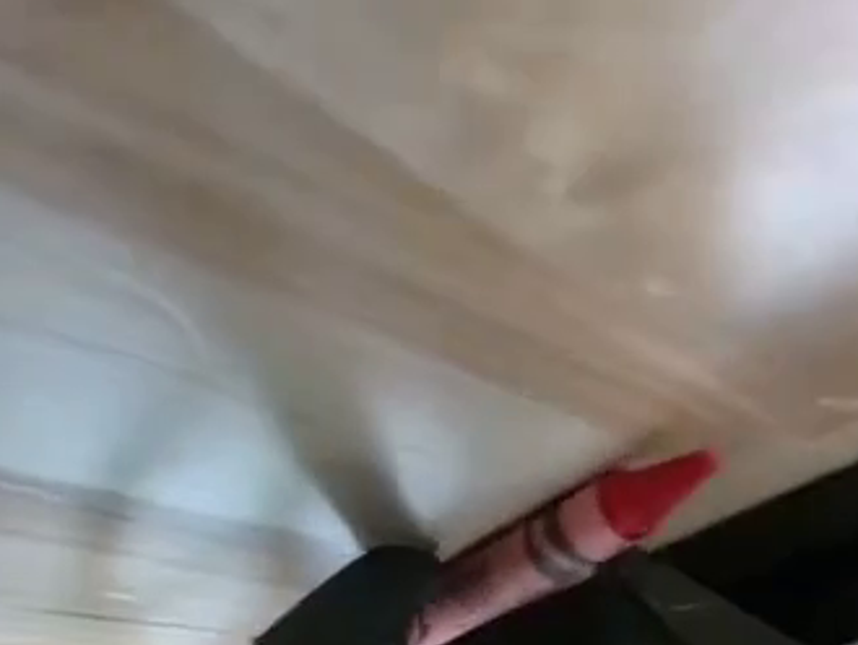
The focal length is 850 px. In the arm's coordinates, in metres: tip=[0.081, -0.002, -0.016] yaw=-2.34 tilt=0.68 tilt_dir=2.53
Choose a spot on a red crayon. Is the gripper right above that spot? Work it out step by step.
Red crayon: pixel (557, 537)
Going straight down, the gripper lands at: (514, 588)
Gap right in the picture ≈ 0.004 m
Gap up in the picture ≈ 0.018 m
Picture right, in the arm's axes = (cos(yaw), sin(yaw)) = (cos(-2.34), sin(-2.34)) = (-0.696, -0.718)
Picture up, in the arm's axes = (-sin(yaw), cos(yaw)) = (0.718, -0.696)
Move = gap right × picture right + gap up × picture up = 0.004 × (-0.696, -0.718) + 0.018 × (0.718, -0.696) = (0.010, -0.015) m
Goal = tip + move = (0.081, -0.002) + (0.010, -0.015) = (0.091, -0.017) m
Length of the move = √(0.010² + (-0.015)²) = 0.018 m
Lined up (within 0.02 m)? 0.018 < 0.02, so yes
